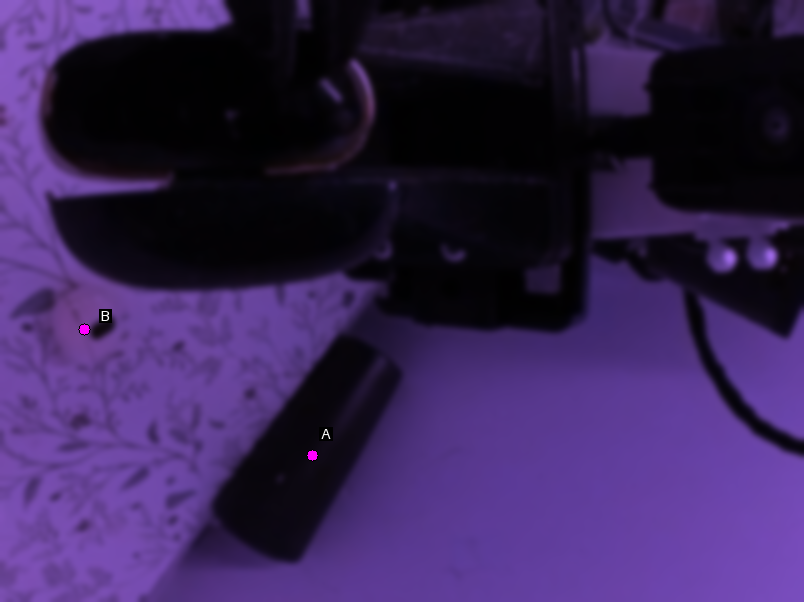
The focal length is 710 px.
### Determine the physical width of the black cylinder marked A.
~3.3 inches

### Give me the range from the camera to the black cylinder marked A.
~24.8 inches

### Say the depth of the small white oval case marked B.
~17.0 inches

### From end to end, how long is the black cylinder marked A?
~8.4 inches

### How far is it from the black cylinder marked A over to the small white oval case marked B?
~10.3 inches

